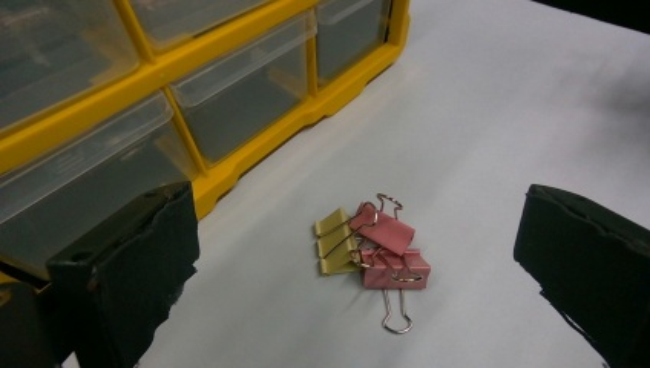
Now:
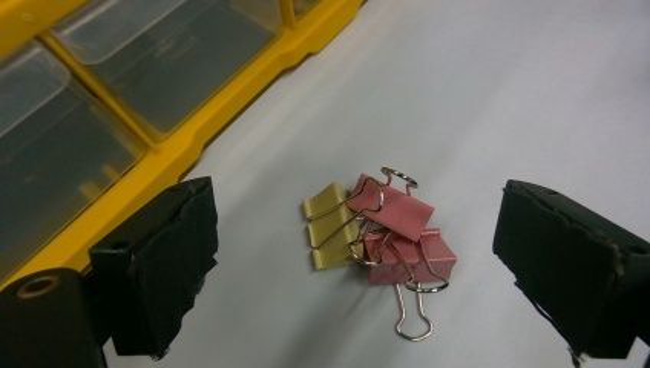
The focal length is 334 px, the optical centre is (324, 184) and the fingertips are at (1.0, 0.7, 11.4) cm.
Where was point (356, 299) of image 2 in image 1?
[352, 299]
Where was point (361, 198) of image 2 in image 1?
[360, 218]
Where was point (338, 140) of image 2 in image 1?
[343, 179]
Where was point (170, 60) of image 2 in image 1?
[226, 111]
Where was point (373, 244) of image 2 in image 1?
[367, 257]
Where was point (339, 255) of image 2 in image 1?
[341, 261]
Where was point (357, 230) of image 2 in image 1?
[356, 245]
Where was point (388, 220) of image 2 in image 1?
[380, 237]
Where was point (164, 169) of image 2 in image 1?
[209, 190]
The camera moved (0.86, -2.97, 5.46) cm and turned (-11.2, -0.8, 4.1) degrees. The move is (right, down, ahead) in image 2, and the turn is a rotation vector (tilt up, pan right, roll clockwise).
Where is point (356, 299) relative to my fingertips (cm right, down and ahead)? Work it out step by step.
Same point in image 1: (352, 299)
Lens distortion: small
Corrected for the turn = (352, 299) rotated by (11.2, 0.8, -4.1) degrees = (361, 228)
Shift in y = 228 - 299 = -71 px
Pixels from centre = 228 - 184 = 44 px
Depth = (focal length * move down - pixels from centre * move ahead) / shift = (334 * (-2.97) - 44 * 5.46) / (-71) = (-991.98 - 240.24) / (-71) = -1232.22 / (-71) = 17.4 cm
Right of the camera = (x - centre x) * depth / focal length = (356 - 324) * 17.4 / 334 = 1.7 cm
Down from the camera = (y - centre y) * depth / focal length = (299 - 184) * 17.4 / 334 = 6.0 cm
From the fingertips = (right, down, depth) - fingertips = (1.7, 6.0, 17.4) - (1.0, 0.7, 11.4) = (0.7, 5.3, 6.0) cm
Between the fingers? no
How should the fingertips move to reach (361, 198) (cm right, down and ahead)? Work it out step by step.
Same point in image 1: (360, 218)
Lens distortion: small
Corrected for the turn = (360, 218) rotated by (11.2, 0.8, -4.1) degrees = (365, 150)
Shift in y = 150 - 198 = -48 px
Pixels from centre = 150 - 184 = -34 px
Depth = (focal length * move down - pixels from centre * move ahead) / shift = (334 * (-2.97) - (-34) * 5.46) / (-48) = (-991.98 - (-185.64)) / (-48) = -806.34 / (-48) = 16.8 cm
Right of the camera = (x - centre x) * depth / focal length = (361 - 324) * 16.8 / 334 = 1.9 cm
Down from the camera = (y - centre y) * depth / focal length = (198 - 184) * 16.8 / 334 = 0.7 cm
From the fingertips = (right, down, depth) - fingertips = (1.9, 0.7, 16.8) - (1.0, 0.7, 11.4) = (0.9, 0.0, 5.4) cm
Between the fingers? no
